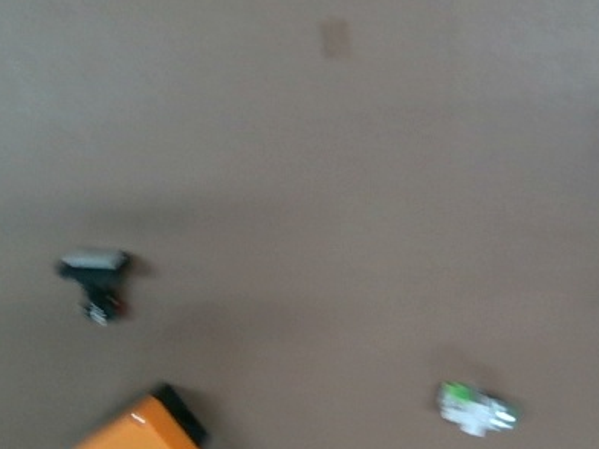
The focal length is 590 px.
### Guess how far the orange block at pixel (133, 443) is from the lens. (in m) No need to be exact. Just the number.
0.50

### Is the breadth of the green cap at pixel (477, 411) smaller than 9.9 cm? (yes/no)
yes

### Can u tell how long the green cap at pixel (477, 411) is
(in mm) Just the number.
74

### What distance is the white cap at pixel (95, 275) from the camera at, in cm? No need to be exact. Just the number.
50

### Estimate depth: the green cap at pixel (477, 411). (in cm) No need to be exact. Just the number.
53

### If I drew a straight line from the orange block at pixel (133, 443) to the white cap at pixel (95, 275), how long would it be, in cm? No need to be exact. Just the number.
15

